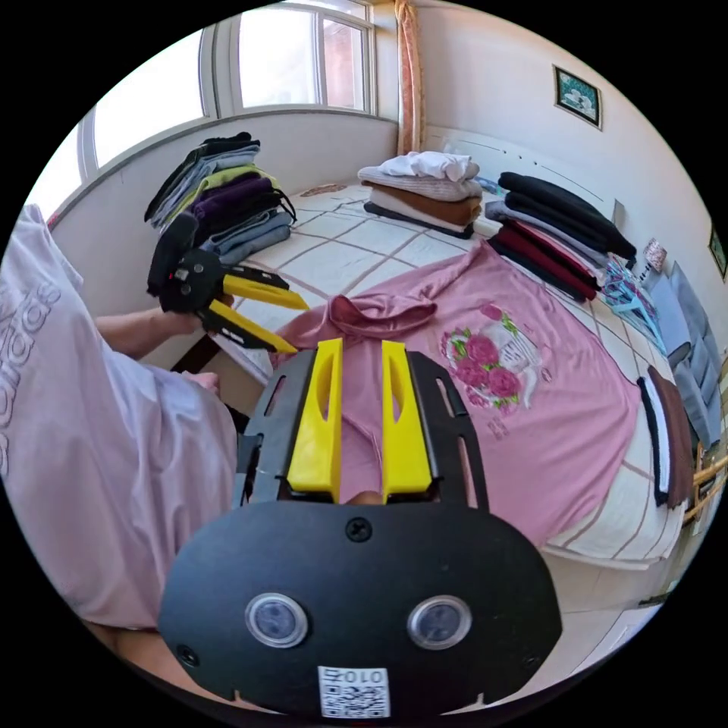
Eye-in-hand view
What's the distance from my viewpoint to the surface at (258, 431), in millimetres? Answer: 74 millimetres, roughly.
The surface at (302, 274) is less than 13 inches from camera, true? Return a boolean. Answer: False
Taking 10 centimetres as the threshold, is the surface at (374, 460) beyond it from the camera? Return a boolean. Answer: True
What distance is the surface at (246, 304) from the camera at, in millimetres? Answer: About 411 millimetres from the camera.
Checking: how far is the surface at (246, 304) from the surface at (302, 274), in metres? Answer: The distance is about 0.141 metres.
